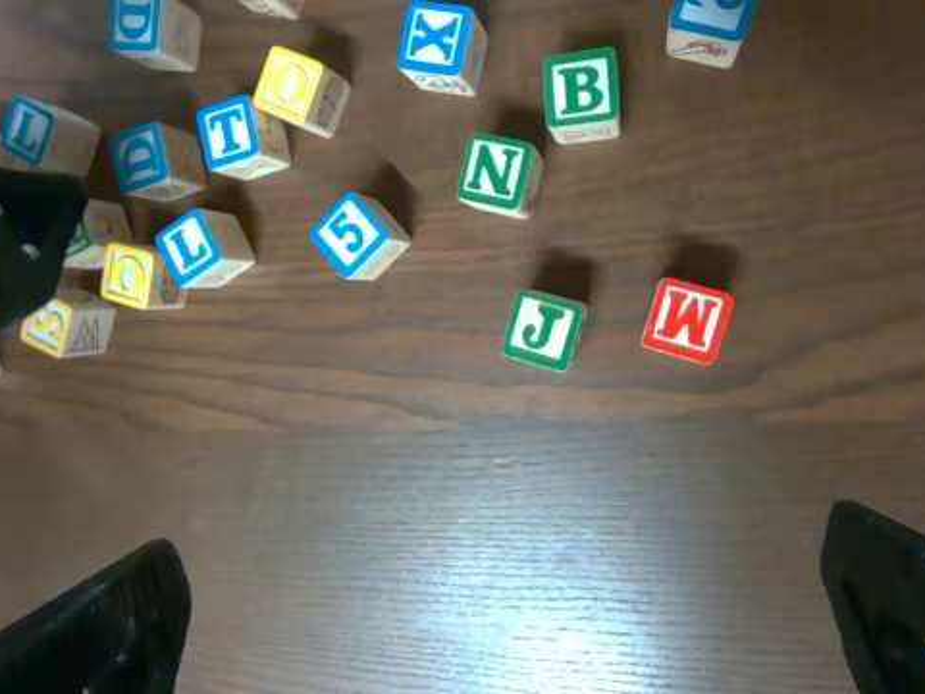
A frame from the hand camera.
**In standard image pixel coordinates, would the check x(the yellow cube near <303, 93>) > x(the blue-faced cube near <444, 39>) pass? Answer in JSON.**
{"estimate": "no"}

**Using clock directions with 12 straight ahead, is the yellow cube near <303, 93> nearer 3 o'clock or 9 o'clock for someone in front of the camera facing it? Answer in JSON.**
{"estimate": "3 o'clock"}

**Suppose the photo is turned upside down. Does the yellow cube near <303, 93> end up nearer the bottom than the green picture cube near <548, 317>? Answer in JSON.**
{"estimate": "yes"}

